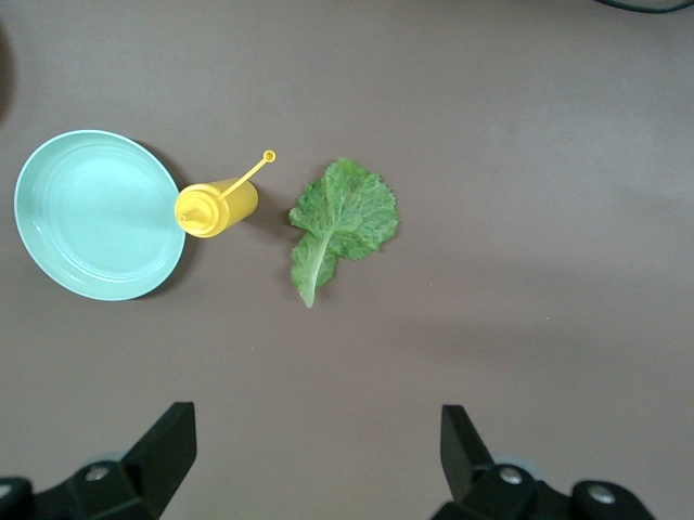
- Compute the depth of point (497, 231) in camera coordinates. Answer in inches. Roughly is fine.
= 20
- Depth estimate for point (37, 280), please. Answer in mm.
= 528
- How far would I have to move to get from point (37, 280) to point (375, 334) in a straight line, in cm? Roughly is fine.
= 44
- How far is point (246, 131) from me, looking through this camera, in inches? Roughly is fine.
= 19
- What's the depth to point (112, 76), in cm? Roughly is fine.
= 47
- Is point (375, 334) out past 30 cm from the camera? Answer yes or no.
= Yes
